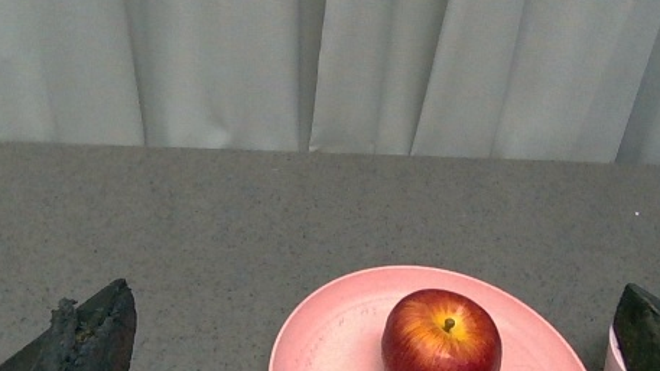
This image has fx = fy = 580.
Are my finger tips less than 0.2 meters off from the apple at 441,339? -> No.
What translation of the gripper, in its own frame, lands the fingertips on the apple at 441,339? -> Right 0.068 meters, down 0.192 meters, forward 0.190 meters.
